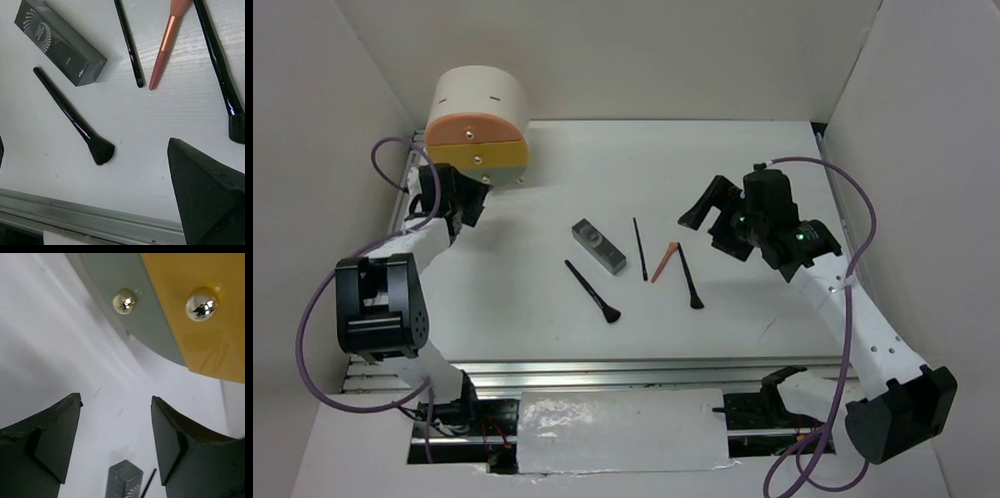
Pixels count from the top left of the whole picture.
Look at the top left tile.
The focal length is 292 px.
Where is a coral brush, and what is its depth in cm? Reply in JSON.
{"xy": [168, 41], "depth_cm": 32.5}
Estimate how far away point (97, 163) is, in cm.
42.2
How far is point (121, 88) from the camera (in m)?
0.384
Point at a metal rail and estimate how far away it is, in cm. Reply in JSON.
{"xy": [96, 217], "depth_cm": 47.1}
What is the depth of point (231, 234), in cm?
8.0
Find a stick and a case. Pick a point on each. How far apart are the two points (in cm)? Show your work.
Stick: pixel (122, 18), depth: about 35.7 cm
Case: pixel (60, 43), depth: about 38.0 cm
Gap in the image plane: about 8.2 cm
Depth gap = 38.0 - 35.7 = 2.3 cm
Straight-line distance = sqrt(gap in the image plane^2 + depth gap^2) = sqrt(8.2^2 + 2.3^2) = 8.5 cm
